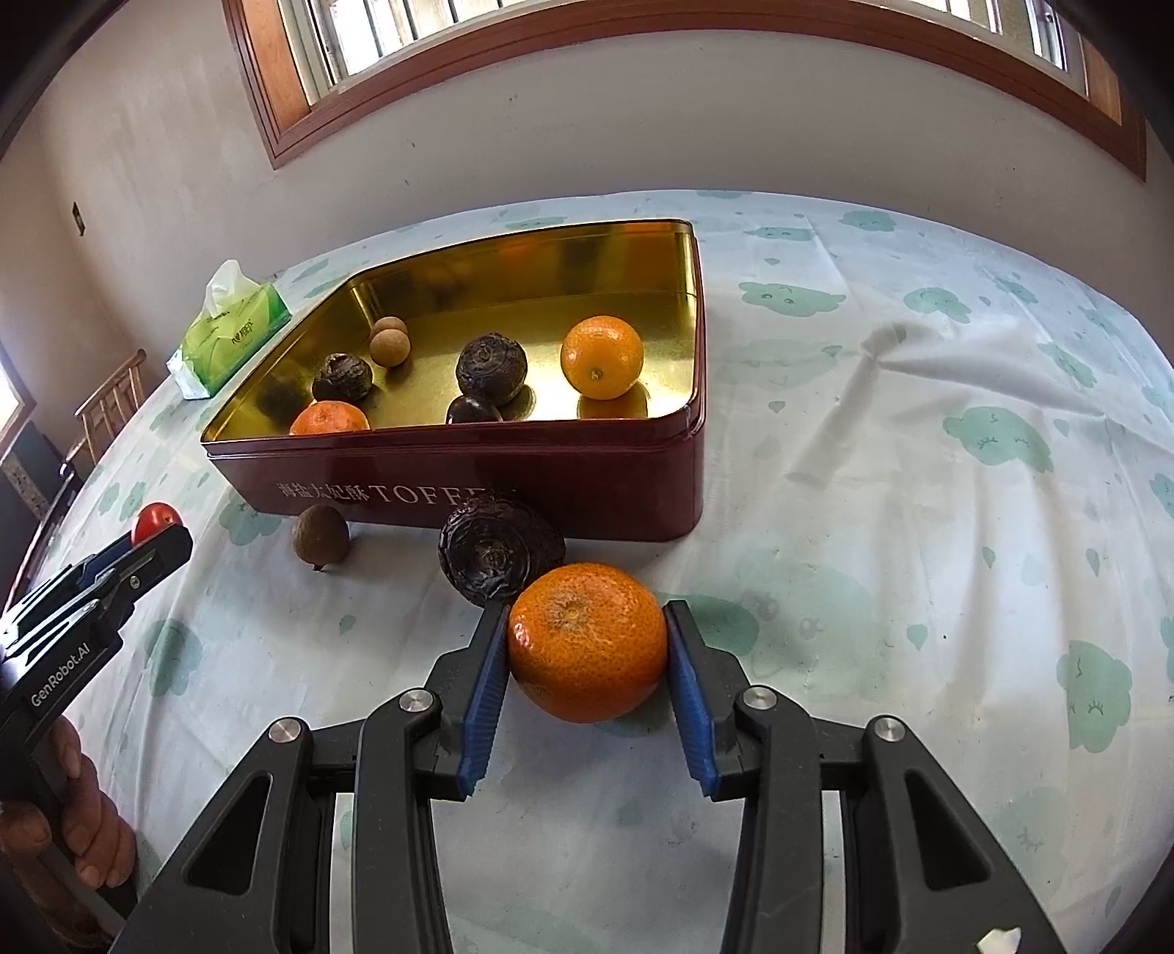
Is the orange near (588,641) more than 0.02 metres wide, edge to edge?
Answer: Yes
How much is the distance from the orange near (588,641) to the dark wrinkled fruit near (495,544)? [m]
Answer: The 3D distance between the orange near (588,641) and the dark wrinkled fruit near (495,544) comes to 0.044 metres.
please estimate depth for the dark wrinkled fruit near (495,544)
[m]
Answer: Relative to the camera, the dark wrinkled fruit near (495,544) sits at a depth of 0.126 metres.
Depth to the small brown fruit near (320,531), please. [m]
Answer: In camera coordinates, the small brown fruit near (320,531) has a depth of 0.156 metres.
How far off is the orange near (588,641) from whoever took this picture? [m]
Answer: The orange near (588,641) is at a depth of 0.096 metres.
